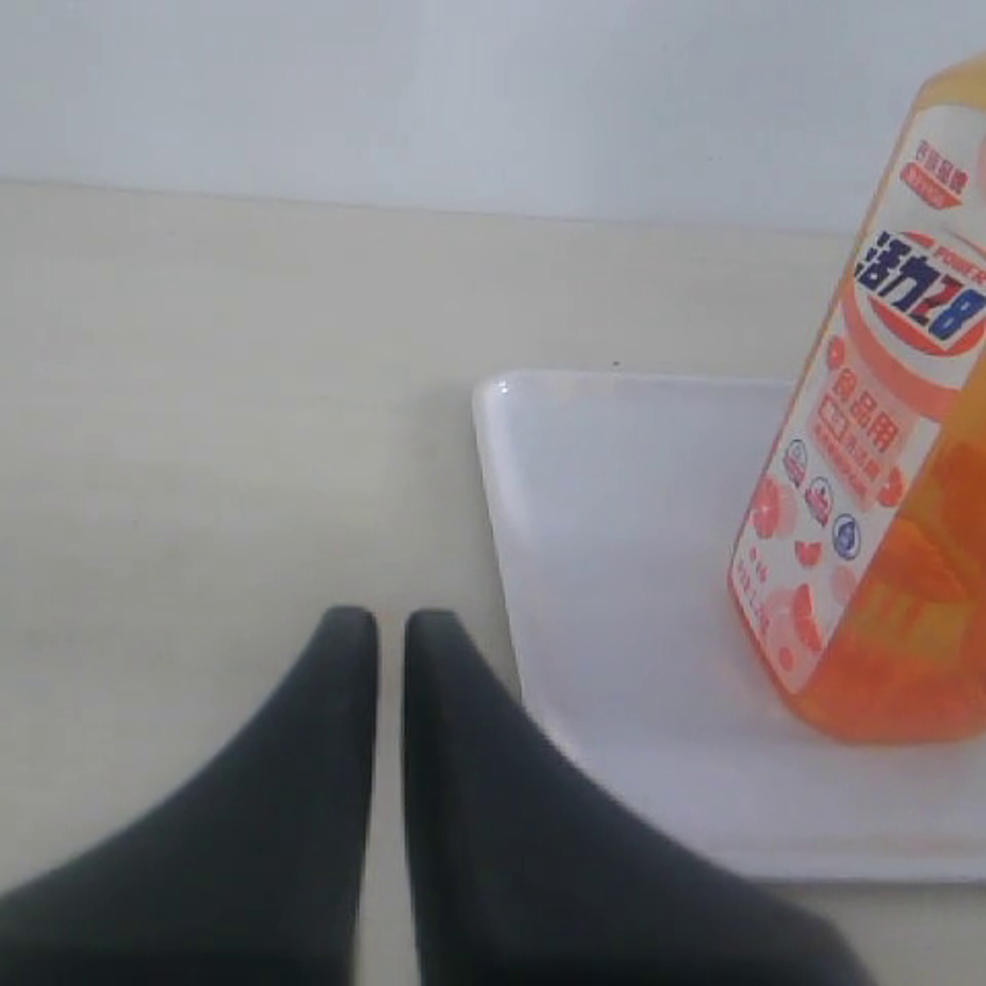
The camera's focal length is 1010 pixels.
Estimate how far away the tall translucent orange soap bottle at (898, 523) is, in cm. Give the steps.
Actual size ≈ 18.6 cm
Edge pixels: (898, 140), (898, 742)
Apparent size = 742 - 140 = 602 px
Depth = focal length × actual size / apparent size = 1010 × 18.6 / 602 = 31.2 cm
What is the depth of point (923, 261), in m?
0.265
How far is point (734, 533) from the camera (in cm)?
40.7
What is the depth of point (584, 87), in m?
0.623
